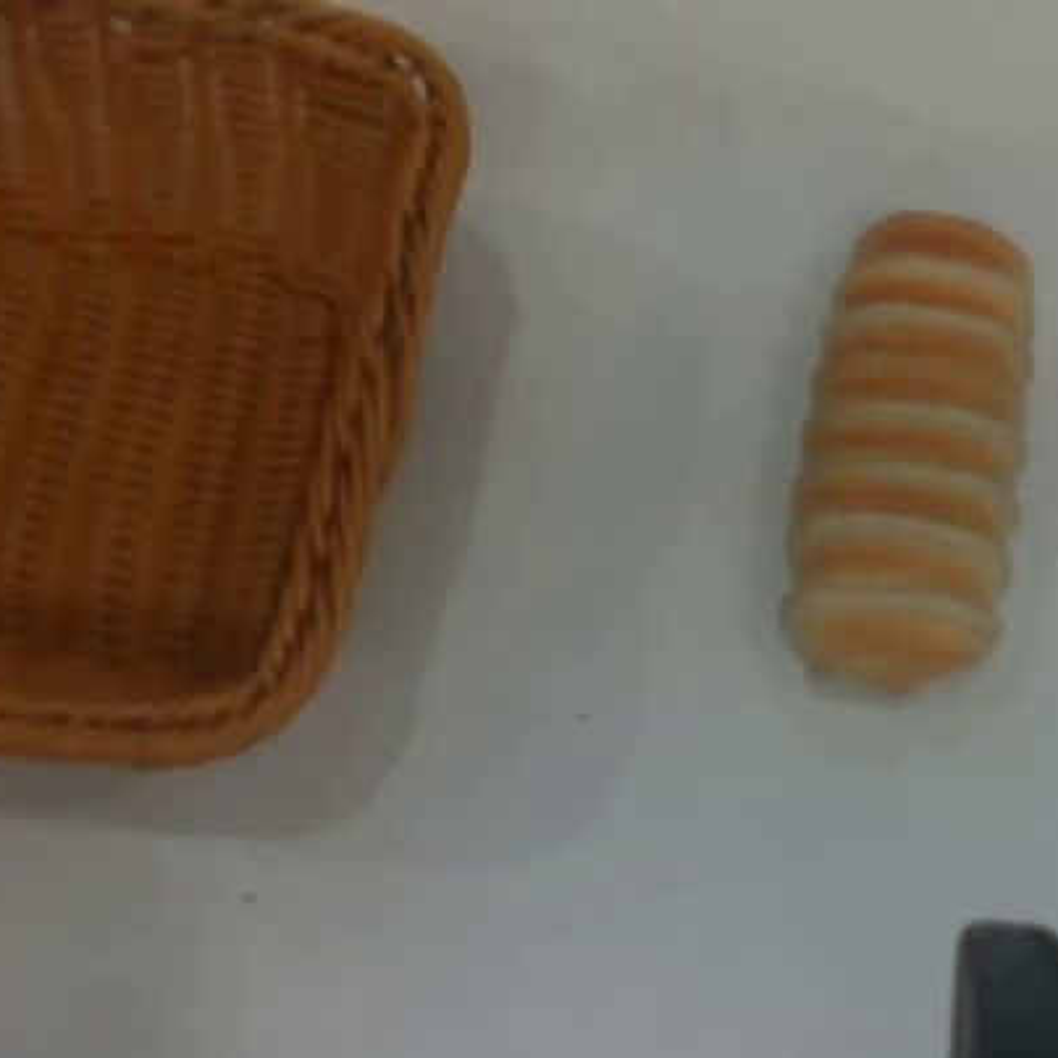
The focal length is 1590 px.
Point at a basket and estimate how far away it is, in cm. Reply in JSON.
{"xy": [122, 366], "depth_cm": 47.5}
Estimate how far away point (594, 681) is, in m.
0.457
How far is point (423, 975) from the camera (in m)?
0.430
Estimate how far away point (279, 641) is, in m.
0.356
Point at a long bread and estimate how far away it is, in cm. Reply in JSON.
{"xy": [912, 452], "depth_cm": 44.0}
